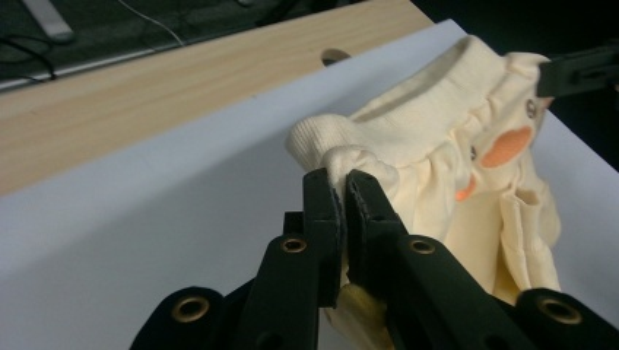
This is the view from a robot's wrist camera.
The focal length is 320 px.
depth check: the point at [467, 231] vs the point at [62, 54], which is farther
point at [62, 54]
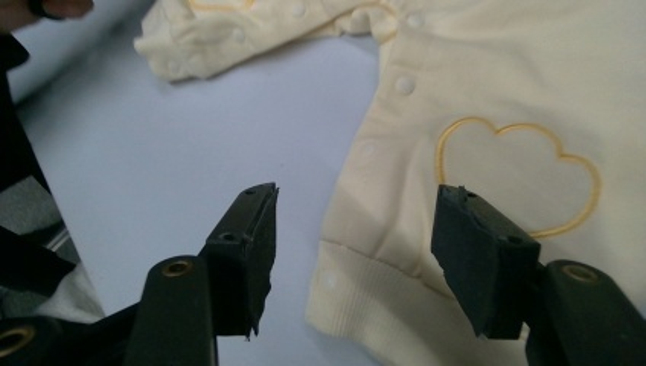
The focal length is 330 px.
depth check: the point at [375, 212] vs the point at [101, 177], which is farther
point at [101, 177]
